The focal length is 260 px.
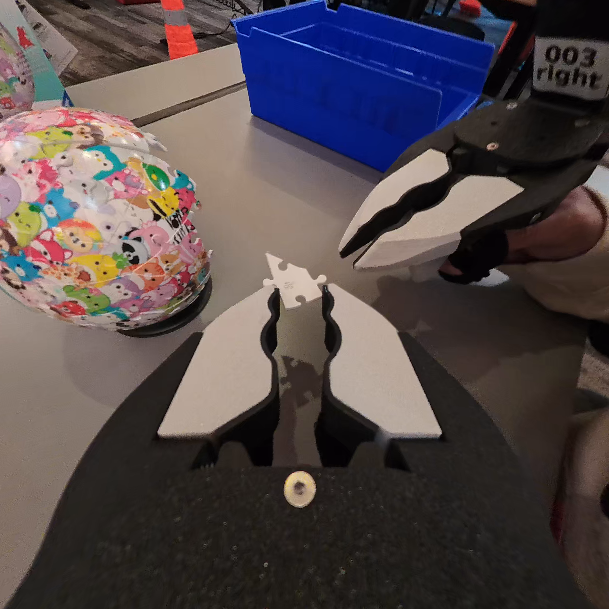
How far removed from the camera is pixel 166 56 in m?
2.20

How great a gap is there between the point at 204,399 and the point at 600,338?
34.5cm

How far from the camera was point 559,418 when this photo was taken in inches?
7.76

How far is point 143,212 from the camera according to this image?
0.13 m

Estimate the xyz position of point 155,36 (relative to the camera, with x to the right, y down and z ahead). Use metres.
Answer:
(-1.372, -2.471, 2.435)

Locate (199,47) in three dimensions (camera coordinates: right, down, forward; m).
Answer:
(-0.922, -2.268, 2.332)

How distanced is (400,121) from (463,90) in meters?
0.20

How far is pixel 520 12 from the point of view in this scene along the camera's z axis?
1.05m

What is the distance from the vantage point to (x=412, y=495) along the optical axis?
0.157ft

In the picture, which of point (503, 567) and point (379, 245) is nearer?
point (503, 567)

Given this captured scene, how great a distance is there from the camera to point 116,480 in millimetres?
53

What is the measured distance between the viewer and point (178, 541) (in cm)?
4.2

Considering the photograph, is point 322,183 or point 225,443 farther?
point 322,183

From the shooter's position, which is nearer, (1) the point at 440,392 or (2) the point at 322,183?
(1) the point at 440,392

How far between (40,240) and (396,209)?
0.18m

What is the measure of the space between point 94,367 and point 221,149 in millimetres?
309

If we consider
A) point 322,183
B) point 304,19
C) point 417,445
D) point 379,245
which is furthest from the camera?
point 304,19

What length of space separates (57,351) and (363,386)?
239 millimetres

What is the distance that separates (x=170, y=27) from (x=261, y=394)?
206.3 centimetres

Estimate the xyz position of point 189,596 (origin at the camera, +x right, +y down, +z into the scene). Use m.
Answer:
(-0.016, 0.042, 0.037)

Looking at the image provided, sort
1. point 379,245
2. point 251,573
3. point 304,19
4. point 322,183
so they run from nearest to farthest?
point 251,573, point 379,245, point 322,183, point 304,19

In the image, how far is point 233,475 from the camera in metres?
0.05

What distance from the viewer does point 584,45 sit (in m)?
0.12
